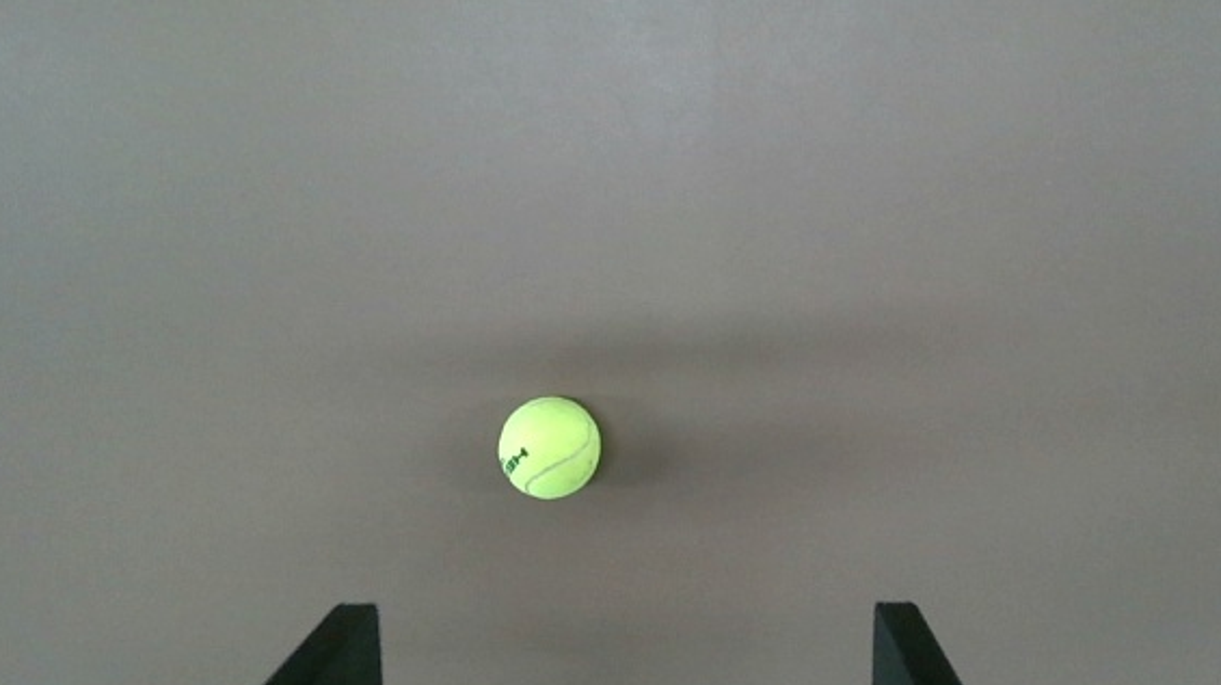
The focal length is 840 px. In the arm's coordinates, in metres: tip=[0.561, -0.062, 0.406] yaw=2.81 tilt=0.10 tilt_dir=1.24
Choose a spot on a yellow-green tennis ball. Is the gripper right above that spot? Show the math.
Yellow-green tennis ball: at (549, 444)
Spot straight below the gripper: (667, 280)
Error right in the image ≈ -0.076 m
Error up in the image ≈ -0.095 m
Image right, in the arm's axes = (cos(yaw), sin(yaw)) = (cos(2.81), sin(2.81)) = (-0.946, 0.326)
Image up, in the arm's axes = (-sin(yaw), cos(yaw)) = (-0.326, -0.946)
Move = error right × image right + error up × image up = -0.076 × (-0.946, 0.326) + (-0.095) × (-0.326, -0.946) = (0.103, 0.065) m
Target = tip + move = (0.561, -0.062) + (0.103, 0.065) = (0.664, 0.003) m
Distance to move = √(0.103² + 0.065²) = 0.122 m
Lined up (within 0.02 m)? 0.122 ≥ 0.02, so no
